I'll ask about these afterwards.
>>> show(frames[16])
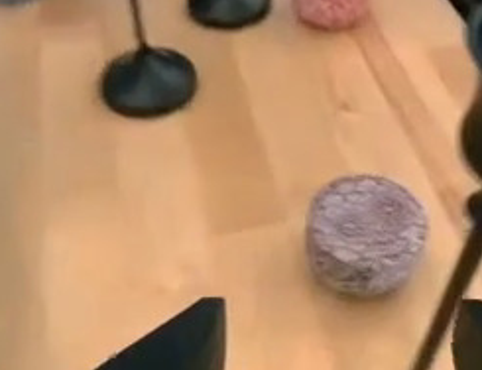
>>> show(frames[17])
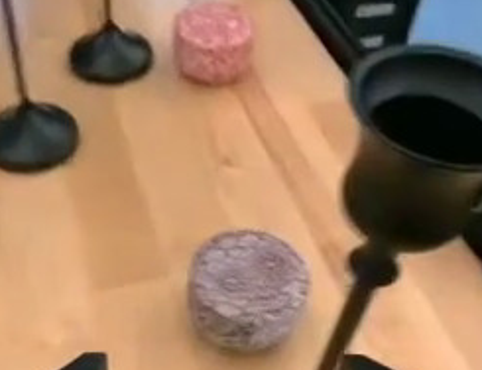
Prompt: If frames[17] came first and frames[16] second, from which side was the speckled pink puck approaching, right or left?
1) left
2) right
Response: 1)

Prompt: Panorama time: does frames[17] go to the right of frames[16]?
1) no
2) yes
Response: 2)

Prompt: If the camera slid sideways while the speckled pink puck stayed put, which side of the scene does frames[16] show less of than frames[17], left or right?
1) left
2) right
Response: 2)

